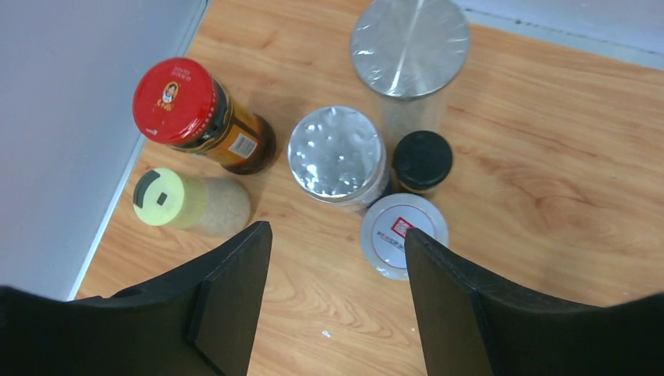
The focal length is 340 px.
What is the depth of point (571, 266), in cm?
29.6
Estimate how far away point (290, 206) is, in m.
0.355
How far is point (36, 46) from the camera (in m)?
0.316
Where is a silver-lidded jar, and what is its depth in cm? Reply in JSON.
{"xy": [337, 158], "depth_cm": 19.7}
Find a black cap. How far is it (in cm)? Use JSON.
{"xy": [423, 152], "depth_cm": 23.3}
